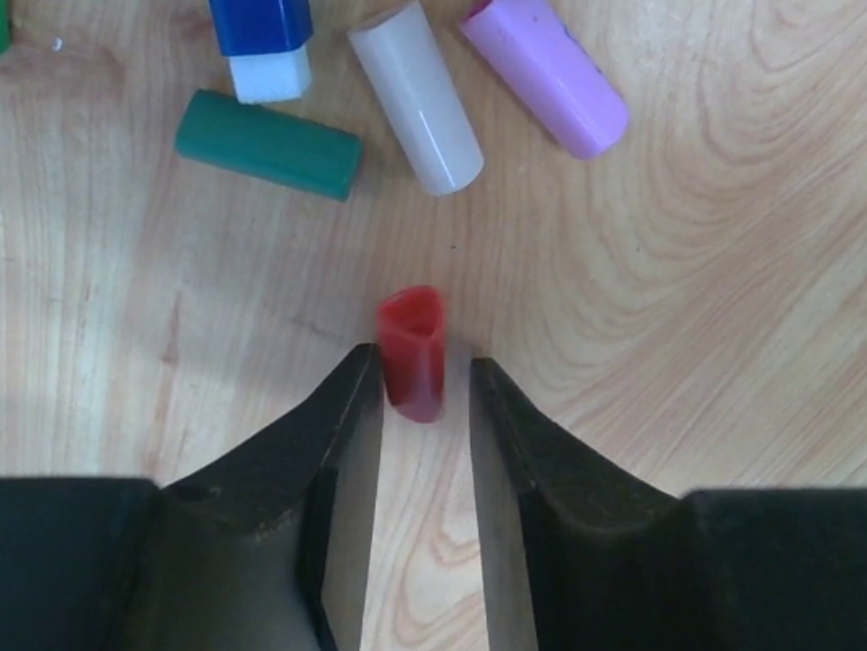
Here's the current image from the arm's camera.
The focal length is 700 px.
Question: Figure out the length of the green cap at pixel 245,139.
Answer: 0.031 metres

Question: Order the blue cap at pixel 279,23 and the red cap at pixel 411,329 by distance to the camera: which is closest?
Answer: the blue cap

Question: What width must the gripper clear to close on the red cap at pixel 411,329?
Answer: 0.012 metres

Question: How long does the red cap at pixel 411,329 measure from end to end?
Answer: 0.029 metres

Question: How wide is the green cap at pixel 245,139 from the gripper's point of view?
Answer: 0.011 metres

Question: Not the pixel distance, the real one: how far is the red cap at pixel 411,329 from the blue cap at pixel 279,23?
Answer: 0.060 metres

